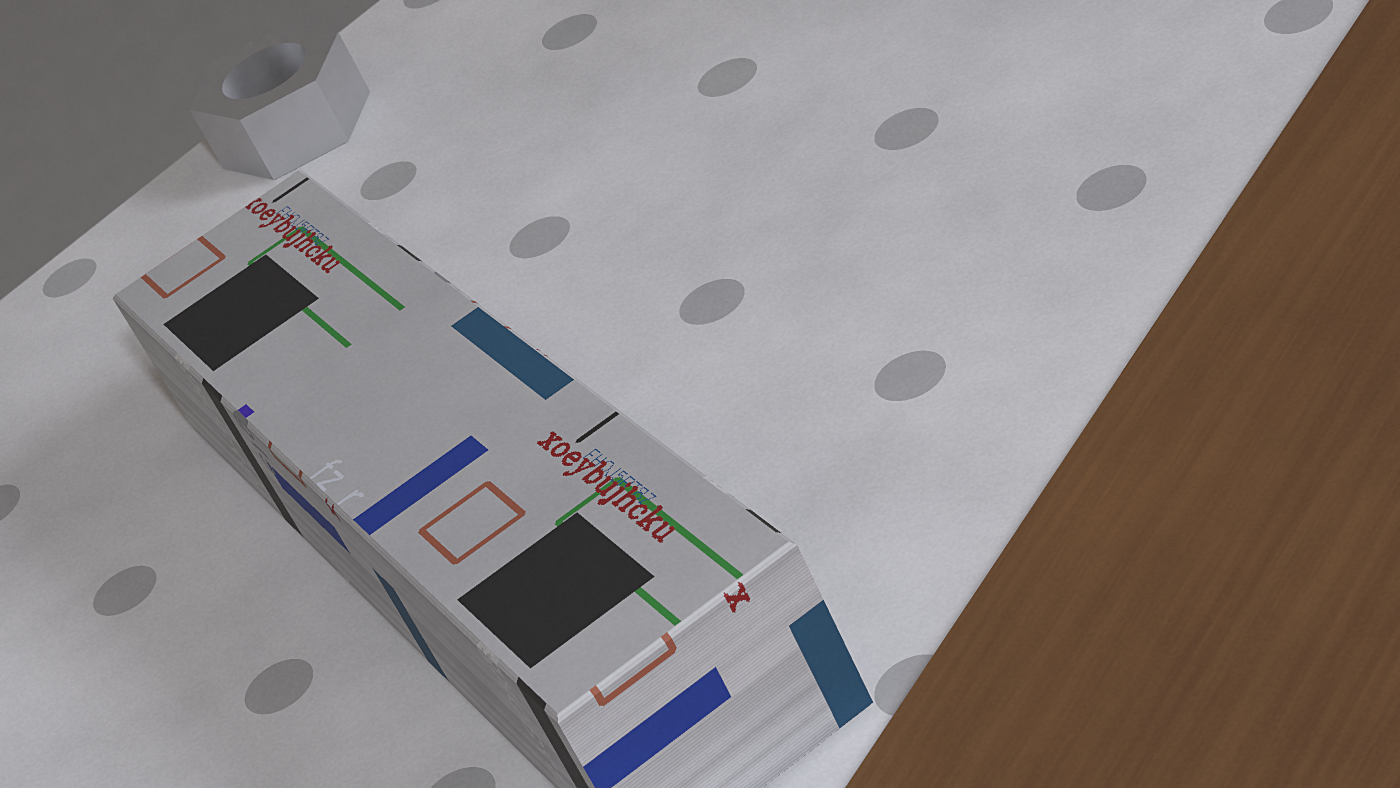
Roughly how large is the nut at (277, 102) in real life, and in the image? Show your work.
Physical size ≈ 3.7 cm
Opposite edges: (207, 140), (354, 63)
Size in pixels = sqrt((354 - 207)^2 + (140 - 63)^2) = 166 px
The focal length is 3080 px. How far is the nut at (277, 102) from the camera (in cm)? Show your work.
Distance = focal length * physical size / size in pixels = 3080 * 3.7 / 166 = 68.7 cm
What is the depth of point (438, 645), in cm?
50.3
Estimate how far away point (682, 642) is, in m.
0.452
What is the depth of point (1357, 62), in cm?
55.6
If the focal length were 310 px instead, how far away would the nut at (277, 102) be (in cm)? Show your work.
Distance = focal length * physical size / size in pixels = 310 * 3.7 / 166 = 6.9 cm
